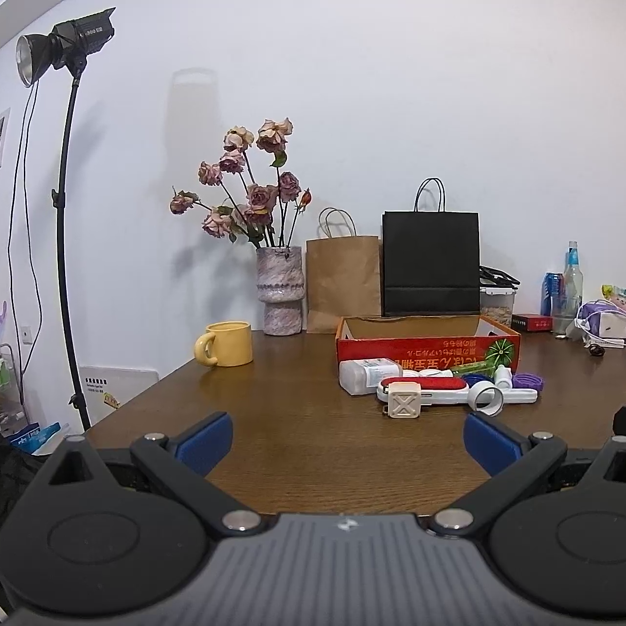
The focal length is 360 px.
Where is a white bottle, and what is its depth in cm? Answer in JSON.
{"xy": [368, 374], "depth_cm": 53.2}
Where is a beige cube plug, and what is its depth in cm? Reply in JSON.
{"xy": [403, 399], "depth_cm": 45.8}
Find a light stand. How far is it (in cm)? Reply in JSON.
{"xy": [61, 233], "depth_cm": 73.4}
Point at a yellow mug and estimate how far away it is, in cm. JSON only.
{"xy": [227, 343], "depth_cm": 69.0}
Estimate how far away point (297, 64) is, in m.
0.929
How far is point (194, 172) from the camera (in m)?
1.017
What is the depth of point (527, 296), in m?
1.017
